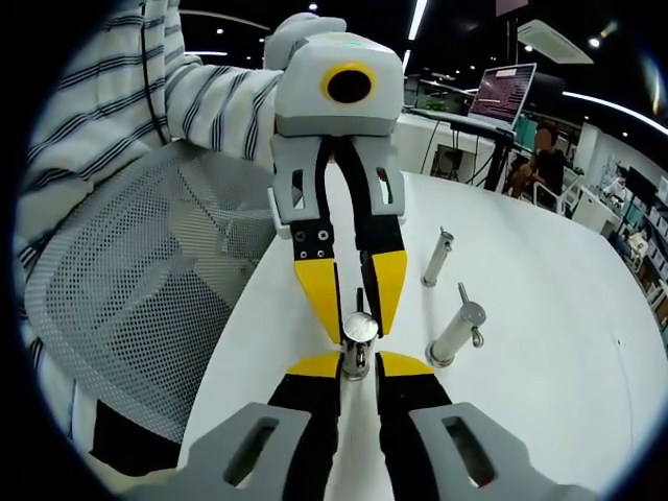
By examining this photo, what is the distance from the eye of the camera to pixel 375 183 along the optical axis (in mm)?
128

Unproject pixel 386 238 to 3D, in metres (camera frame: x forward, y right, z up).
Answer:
(0.122, 0.022, 0.009)

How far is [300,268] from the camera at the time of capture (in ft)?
0.360

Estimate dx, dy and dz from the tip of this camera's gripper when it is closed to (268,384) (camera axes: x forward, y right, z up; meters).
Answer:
(0.014, -0.064, -0.036)

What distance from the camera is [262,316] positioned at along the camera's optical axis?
18.7 centimetres

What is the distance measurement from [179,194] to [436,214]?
1.257 ft

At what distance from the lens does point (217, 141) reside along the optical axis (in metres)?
0.191

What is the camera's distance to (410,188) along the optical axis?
0.428m

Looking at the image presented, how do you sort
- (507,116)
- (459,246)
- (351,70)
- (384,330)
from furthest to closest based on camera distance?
(507,116), (459,246), (384,330), (351,70)

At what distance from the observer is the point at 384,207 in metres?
0.126

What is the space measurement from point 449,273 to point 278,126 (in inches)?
9.11

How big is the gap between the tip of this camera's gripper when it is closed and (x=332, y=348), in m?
0.049

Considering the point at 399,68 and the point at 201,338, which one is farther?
the point at 201,338

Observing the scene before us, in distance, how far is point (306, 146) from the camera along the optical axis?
0.408ft

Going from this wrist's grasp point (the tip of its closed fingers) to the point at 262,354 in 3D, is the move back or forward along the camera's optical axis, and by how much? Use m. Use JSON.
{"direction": "forward", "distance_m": 0.033}

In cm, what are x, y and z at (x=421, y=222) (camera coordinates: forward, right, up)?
(32.8, 11.3, 5.0)

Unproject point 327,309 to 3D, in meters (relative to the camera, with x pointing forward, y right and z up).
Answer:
(0.109, -0.010, -0.027)

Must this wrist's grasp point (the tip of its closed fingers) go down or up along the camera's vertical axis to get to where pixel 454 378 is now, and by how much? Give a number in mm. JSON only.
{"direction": "down", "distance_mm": 40}

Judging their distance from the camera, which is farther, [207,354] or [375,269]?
[207,354]

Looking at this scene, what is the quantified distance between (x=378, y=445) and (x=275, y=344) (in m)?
0.114

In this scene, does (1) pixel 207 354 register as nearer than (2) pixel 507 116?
Yes

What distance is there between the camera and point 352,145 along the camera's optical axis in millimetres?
132

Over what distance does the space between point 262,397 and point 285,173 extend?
0.510 ft

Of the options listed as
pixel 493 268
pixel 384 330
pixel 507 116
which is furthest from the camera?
pixel 507 116

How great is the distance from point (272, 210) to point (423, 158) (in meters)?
2.018

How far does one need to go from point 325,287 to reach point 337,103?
0.323 feet

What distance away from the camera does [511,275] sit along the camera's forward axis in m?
0.248
